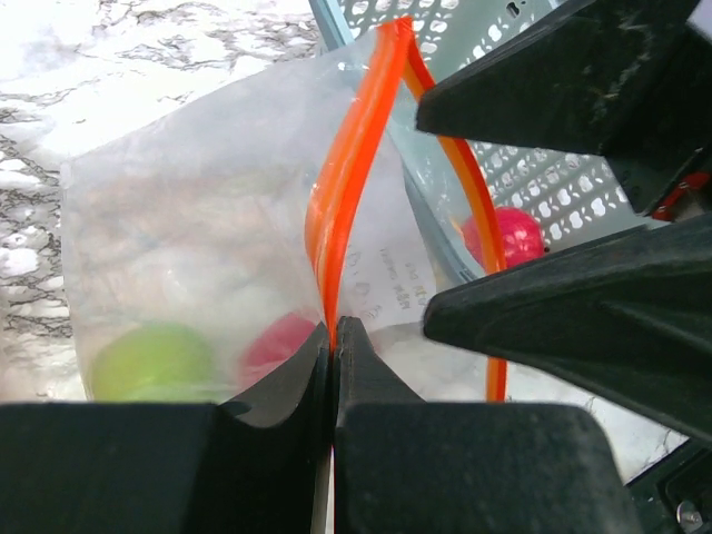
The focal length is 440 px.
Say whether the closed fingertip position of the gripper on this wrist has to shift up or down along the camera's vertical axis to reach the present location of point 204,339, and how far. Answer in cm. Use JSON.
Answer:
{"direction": "down", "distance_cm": 3.3}

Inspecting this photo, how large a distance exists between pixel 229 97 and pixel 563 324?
15.56 inches

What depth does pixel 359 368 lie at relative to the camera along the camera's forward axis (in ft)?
0.317

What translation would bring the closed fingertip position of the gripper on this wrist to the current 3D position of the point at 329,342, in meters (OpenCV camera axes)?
(-0.001, 0.000, -0.032)

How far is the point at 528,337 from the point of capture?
9.2 cm

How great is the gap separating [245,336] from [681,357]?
0.986 ft

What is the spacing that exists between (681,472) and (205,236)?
0.503m

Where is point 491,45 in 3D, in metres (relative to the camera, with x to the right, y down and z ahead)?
(0.115, -0.200, 0.380)

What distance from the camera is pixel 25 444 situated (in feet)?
0.103

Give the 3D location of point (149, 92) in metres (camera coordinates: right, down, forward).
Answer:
(-0.190, -0.162, 0.390)

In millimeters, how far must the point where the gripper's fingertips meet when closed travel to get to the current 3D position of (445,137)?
83

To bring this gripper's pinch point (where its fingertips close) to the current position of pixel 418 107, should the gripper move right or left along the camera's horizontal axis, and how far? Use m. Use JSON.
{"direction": "right", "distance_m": 0.029}

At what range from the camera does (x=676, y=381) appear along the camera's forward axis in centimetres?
9.6

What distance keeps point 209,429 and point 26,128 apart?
1.402 feet

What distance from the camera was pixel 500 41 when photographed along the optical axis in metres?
0.372

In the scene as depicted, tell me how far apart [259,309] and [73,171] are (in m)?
0.187

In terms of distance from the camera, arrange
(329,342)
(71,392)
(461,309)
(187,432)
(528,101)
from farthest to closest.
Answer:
1. (71,392)
2. (528,101)
3. (329,342)
4. (461,309)
5. (187,432)

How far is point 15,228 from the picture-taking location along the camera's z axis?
1.057ft

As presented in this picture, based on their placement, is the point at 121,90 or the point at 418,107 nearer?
the point at 418,107

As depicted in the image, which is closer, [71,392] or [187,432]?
[187,432]

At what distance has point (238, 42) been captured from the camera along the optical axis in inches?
17.20

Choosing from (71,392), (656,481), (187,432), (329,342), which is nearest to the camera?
(187,432)

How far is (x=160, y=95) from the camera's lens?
39.3 centimetres

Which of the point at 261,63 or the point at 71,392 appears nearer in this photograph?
the point at 71,392

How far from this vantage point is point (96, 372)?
1.007ft

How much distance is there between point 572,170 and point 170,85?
36.3cm

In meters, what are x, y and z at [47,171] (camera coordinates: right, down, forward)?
(-0.248, -0.080, 0.342)
